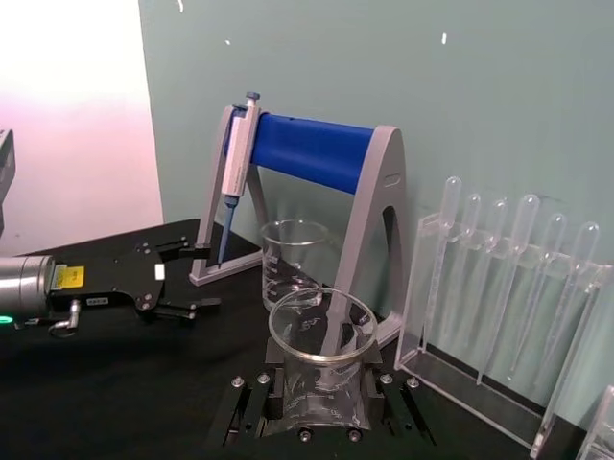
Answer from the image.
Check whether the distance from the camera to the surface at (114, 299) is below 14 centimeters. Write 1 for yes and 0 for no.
0
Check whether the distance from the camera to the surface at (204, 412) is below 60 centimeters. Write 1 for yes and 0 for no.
1
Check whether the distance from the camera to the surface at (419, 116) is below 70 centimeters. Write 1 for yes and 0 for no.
1
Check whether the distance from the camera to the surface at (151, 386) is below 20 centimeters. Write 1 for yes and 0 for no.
0
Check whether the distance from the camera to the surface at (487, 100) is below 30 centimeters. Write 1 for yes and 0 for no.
0
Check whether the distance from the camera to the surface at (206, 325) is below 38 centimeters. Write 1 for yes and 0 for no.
0
